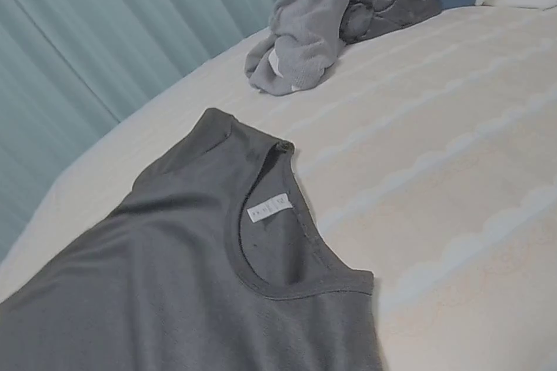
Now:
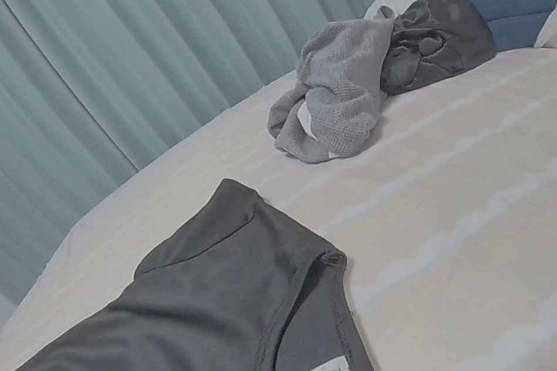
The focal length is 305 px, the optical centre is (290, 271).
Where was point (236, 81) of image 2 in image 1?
[219, 38]
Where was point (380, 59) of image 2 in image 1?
[339, 13]
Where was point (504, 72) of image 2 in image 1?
[442, 24]
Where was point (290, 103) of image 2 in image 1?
[263, 50]
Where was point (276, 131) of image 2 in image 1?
[250, 73]
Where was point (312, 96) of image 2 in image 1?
[279, 43]
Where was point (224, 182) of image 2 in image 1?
[208, 110]
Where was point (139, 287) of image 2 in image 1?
[137, 193]
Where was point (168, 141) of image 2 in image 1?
[151, 94]
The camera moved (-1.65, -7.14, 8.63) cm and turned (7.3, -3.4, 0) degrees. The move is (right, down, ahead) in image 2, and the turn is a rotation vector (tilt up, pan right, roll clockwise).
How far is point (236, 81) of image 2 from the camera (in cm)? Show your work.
Match in image 1: (219, 38)
Lens distortion: too large to triangulate
Depth ~ 127.3 cm
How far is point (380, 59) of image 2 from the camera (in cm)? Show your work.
Match in image 1: (339, 13)
Lens distortion: too large to triangulate
Depth ~ 33.2 cm
